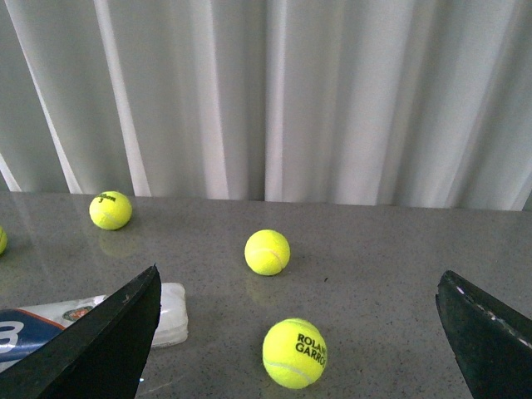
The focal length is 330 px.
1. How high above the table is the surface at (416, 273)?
0.0 cm
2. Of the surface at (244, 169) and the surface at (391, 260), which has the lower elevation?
the surface at (391, 260)
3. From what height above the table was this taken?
34.0 cm
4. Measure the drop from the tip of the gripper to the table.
27.2 cm
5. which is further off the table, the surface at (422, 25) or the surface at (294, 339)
the surface at (422, 25)
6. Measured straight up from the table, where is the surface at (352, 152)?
11.4 cm
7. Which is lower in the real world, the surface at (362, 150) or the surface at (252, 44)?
the surface at (362, 150)
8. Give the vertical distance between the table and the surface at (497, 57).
29.3 cm
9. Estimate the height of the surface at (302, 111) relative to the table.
19.5 cm
